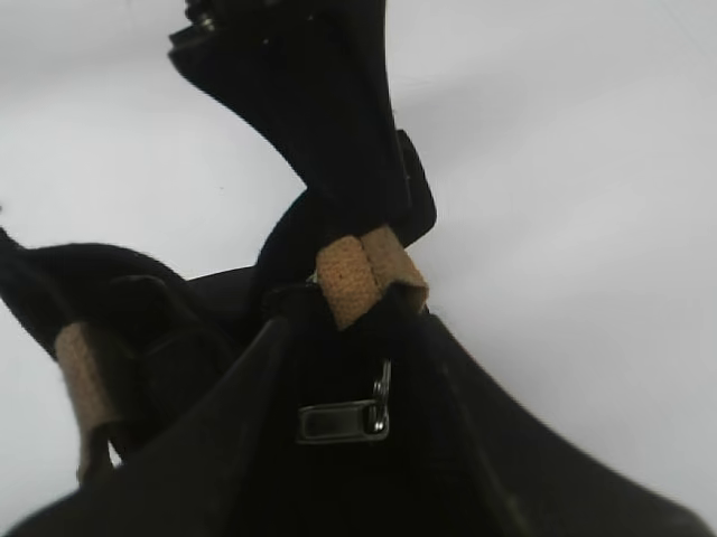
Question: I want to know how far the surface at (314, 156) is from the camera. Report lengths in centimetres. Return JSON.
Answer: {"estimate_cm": 11.8}

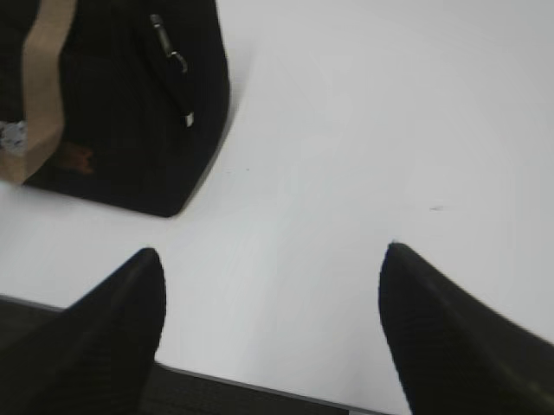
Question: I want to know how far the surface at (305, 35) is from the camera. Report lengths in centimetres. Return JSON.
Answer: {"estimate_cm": 47.9}

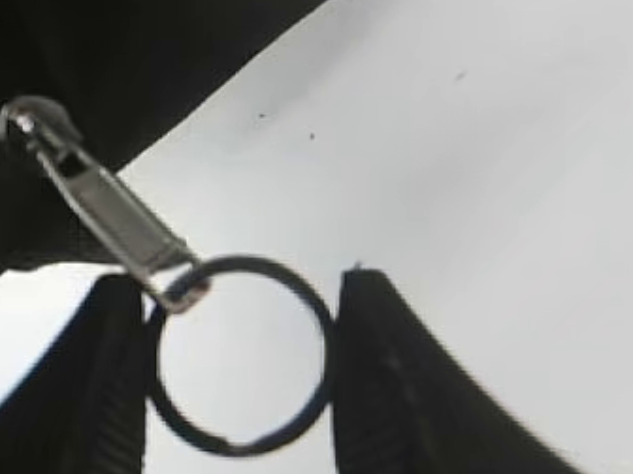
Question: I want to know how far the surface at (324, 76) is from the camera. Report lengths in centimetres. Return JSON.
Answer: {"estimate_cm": 35.0}

